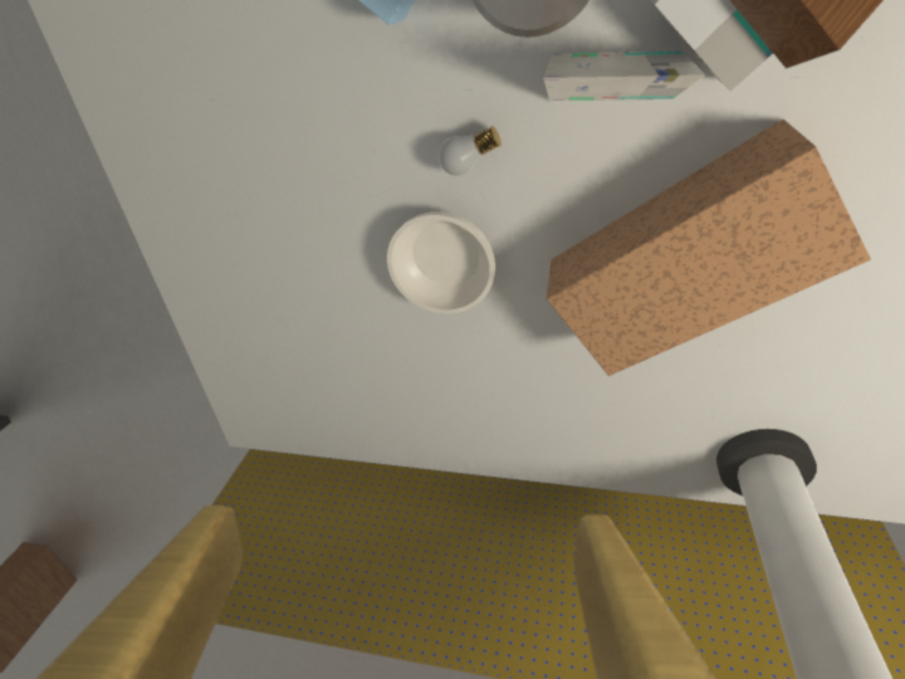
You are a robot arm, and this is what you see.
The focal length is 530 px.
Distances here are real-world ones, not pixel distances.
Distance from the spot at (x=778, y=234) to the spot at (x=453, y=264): 10.3 inches
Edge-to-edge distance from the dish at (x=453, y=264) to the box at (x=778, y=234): 1.9 inches
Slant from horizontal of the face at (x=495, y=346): 0°
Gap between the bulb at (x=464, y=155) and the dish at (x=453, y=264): 1.3 inches
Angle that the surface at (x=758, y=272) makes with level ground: 0°
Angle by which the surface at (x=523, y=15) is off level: 0°
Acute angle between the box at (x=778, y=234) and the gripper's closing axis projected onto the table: 41°
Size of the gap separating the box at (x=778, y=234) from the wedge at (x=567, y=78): 2.3 inches
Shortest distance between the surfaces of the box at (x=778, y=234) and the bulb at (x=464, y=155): 4.3 inches
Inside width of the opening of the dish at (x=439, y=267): 3.6 inches
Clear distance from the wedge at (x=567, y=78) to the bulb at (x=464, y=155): 1.8 inches
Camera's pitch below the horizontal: 52°
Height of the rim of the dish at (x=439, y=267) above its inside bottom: 0.9 inches
